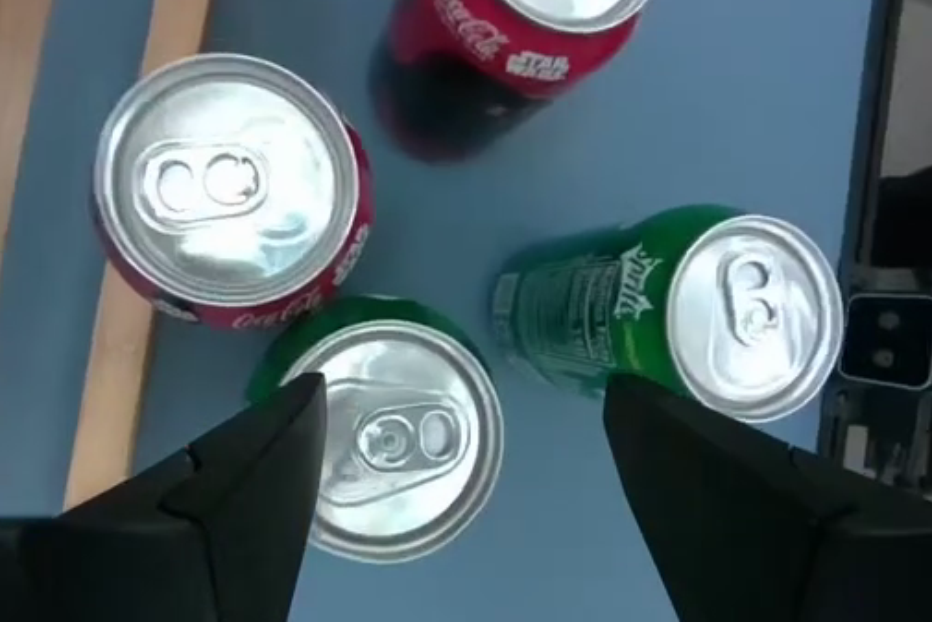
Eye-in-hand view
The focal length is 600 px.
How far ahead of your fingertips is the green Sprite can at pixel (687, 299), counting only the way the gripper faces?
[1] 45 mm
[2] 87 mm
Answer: [1] 45 mm
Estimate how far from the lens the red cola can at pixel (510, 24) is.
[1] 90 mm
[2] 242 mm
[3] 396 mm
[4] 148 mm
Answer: [4] 148 mm
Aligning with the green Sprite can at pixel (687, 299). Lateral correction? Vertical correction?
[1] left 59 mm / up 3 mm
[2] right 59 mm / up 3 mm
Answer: [2] right 59 mm / up 3 mm
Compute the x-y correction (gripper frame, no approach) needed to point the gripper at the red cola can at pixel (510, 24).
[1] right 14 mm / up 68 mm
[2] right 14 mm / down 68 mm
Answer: [1] right 14 mm / up 68 mm
